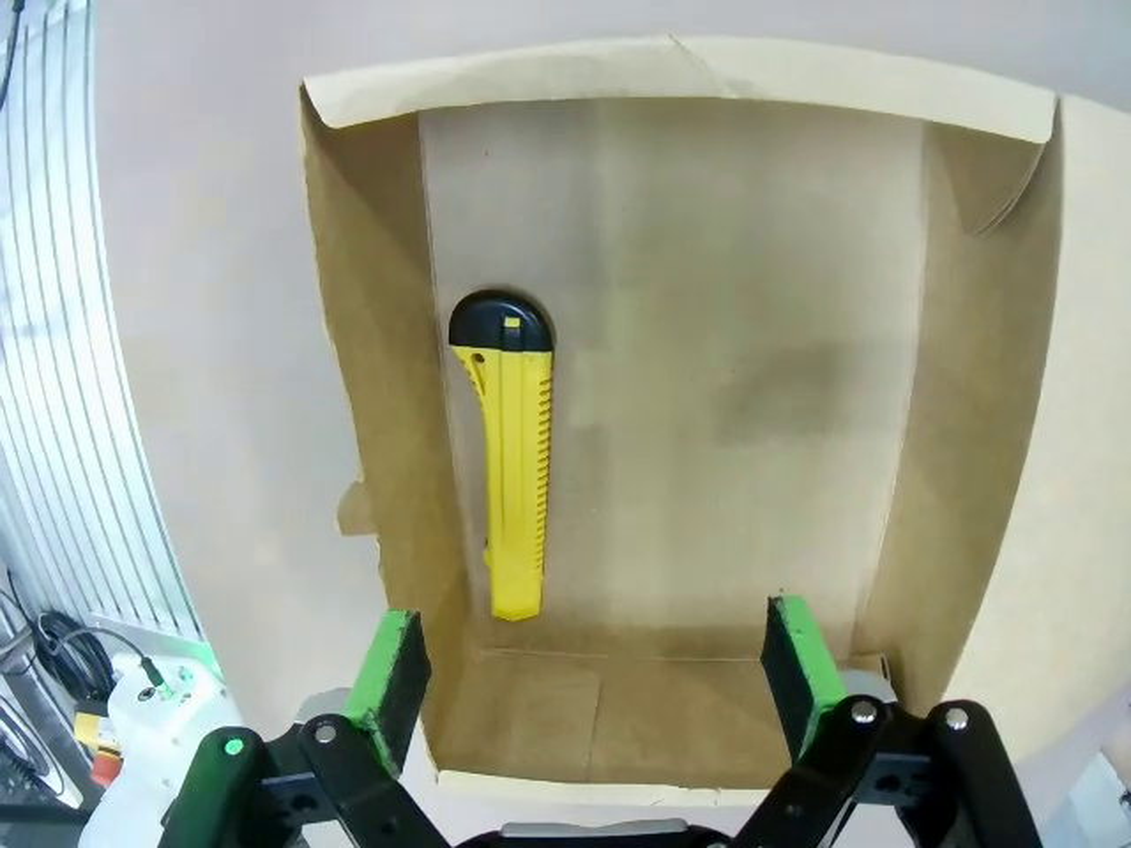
Check the length of the black end cap. Roughly is fine.
3 cm
How wide does the black end cap measure? Roughly is fine.
2 cm
the black end cap vs the box, which is further away
the black end cap
